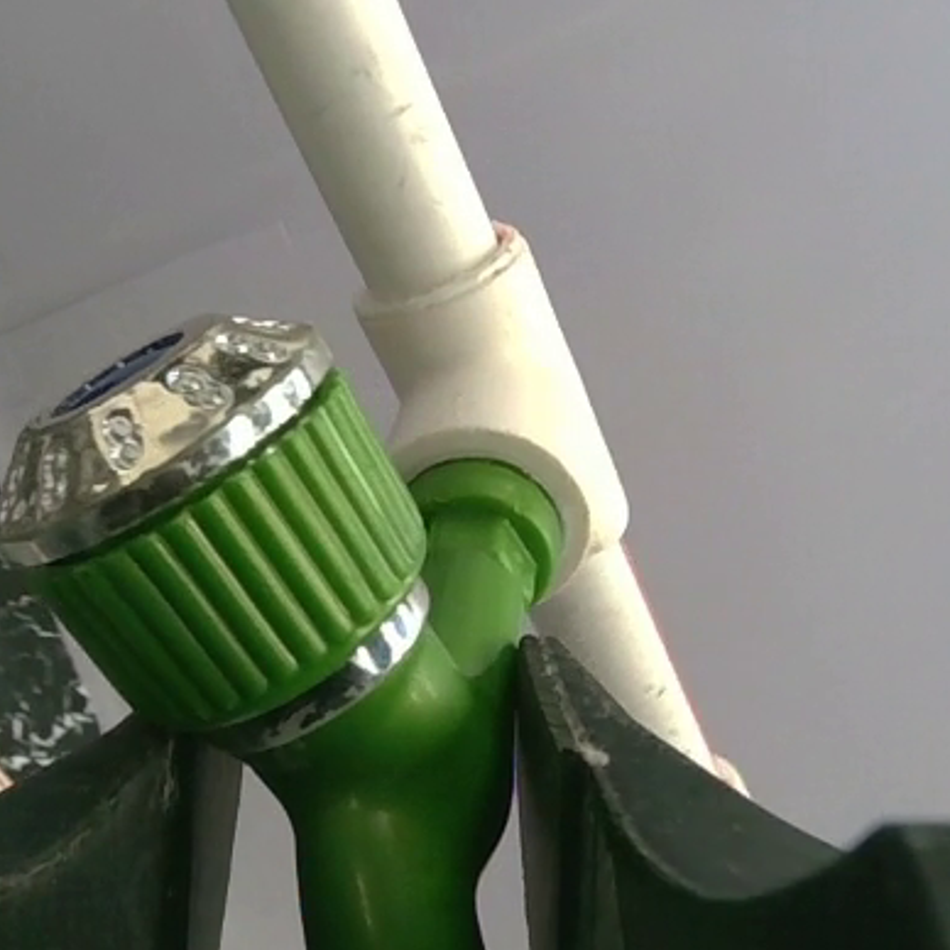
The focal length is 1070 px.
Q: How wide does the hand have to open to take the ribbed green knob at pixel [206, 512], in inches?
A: 1.3
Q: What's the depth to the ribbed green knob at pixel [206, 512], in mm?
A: 93
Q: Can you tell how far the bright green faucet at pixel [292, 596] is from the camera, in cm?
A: 9.8
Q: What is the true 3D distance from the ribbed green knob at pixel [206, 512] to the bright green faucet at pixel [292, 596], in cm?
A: 1.1
